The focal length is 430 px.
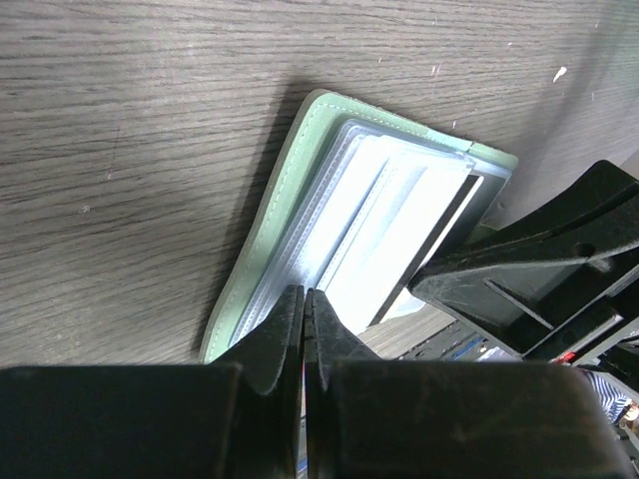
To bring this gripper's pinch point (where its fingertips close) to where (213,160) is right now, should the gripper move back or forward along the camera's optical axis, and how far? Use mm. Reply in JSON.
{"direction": "back", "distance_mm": 38}

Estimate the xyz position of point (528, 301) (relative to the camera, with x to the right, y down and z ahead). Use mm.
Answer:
(108, 32, 225)

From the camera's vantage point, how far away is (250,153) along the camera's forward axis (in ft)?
0.387

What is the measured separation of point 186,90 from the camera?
0.315ft

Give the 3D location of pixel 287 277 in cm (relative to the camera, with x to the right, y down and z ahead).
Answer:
(-1.1, 1.3, 14.9)

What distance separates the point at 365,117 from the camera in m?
0.135

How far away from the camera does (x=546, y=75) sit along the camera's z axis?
0.209 metres

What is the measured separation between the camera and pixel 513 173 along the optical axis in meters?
0.250

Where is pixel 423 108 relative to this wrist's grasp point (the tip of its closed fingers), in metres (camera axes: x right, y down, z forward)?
(0.044, -0.067, 0.009)

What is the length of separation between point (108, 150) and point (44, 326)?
0.161ft

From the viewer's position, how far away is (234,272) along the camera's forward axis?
13.8 centimetres

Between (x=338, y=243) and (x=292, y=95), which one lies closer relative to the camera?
(x=292, y=95)

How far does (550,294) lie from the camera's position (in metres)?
0.224

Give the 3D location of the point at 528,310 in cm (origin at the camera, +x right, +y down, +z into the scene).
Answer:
(10.6, 3.6, 22.1)

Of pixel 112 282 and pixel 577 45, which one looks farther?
pixel 577 45

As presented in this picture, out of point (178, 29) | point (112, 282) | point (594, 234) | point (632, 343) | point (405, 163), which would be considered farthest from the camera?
point (632, 343)

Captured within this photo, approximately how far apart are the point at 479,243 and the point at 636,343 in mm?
127

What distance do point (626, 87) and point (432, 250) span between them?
20.4cm

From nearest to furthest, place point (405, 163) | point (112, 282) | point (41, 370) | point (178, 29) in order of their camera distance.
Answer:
point (41, 370)
point (178, 29)
point (112, 282)
point (405, 163)

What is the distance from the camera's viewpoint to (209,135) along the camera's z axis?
0.107 m

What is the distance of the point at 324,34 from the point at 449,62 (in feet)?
0.202

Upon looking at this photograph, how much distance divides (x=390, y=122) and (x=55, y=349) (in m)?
0.121

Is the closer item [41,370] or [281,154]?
[41,370]

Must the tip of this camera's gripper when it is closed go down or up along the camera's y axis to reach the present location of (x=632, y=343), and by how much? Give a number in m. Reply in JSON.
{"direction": "down", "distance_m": 0.043}

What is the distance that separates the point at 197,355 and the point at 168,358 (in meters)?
0.012

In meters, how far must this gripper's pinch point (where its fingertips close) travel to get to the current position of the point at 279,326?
0.047

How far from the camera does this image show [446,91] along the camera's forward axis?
0.533 feet
